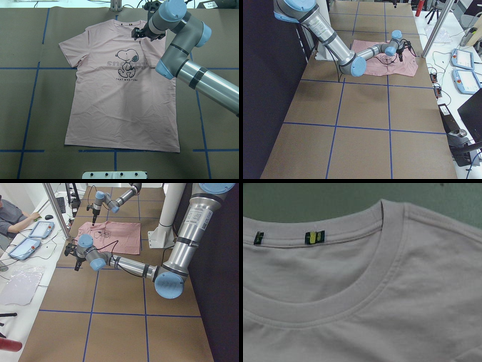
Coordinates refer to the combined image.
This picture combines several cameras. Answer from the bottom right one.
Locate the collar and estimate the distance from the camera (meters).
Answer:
(295, 309), 0.257 meters

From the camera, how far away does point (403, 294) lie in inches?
10.01

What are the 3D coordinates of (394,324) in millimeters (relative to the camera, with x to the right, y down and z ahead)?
(24, 39, 246)

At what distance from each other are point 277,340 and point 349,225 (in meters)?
0.11

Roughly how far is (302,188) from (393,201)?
8.3 centimetres

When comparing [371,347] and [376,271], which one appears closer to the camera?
[371,347]

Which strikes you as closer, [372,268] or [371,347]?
[371,347]

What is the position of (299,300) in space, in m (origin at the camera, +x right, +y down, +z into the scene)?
(-0.051, 0.023, 0.259)

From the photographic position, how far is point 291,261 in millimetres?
273

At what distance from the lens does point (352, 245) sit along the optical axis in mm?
274

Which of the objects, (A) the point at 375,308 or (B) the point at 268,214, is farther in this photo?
(B) the point at 268,214

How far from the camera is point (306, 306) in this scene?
0.26m

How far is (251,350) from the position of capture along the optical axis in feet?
0.81

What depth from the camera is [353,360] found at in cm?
23.9

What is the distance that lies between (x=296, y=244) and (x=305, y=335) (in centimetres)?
8.0

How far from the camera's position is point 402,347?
239mm

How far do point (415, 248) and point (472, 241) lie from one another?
4.3 cm

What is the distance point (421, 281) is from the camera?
0.843ft
